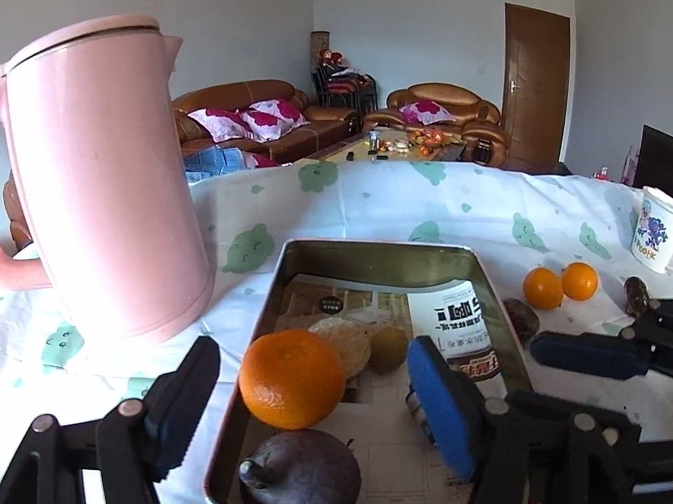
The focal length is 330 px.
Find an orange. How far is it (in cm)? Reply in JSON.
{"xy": [292, 378], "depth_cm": 12.4}
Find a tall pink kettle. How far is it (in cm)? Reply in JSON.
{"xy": [107, 190], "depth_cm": 17.1}
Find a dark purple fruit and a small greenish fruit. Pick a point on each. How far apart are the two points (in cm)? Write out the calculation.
Dark purple fruit: pixel (301, 475), depth: about 10.1 cm
Small greenish fruit: pixel (389, 346), depth: about 19.1 cm
Difference across the image: about 5.7 cm
Depth difference = 19.1 - 10.1 = 9.0 cm
Total distance = sqrt(difference across the image^2 + depth difference^2) = sqrt(5.7^2 + 9.0^2) = 10.7 cm
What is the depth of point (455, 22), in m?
3.020
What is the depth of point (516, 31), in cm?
273.2
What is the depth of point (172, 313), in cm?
22.7
